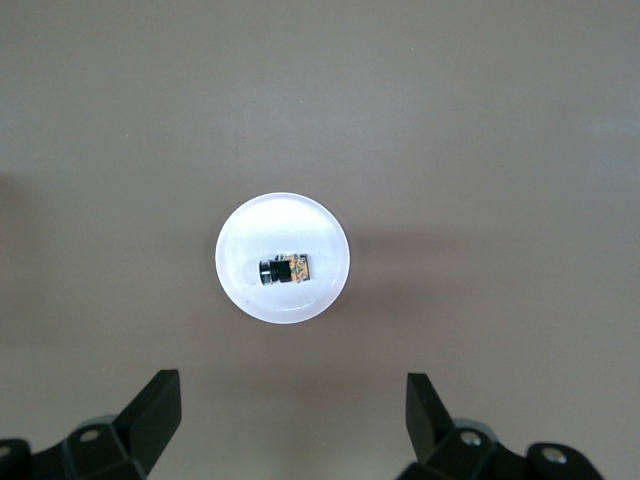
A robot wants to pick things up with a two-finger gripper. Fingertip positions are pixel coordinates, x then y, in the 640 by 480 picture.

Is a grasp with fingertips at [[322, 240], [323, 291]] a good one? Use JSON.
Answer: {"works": false, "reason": "misses"}

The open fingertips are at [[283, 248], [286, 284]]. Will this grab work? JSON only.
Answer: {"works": true}

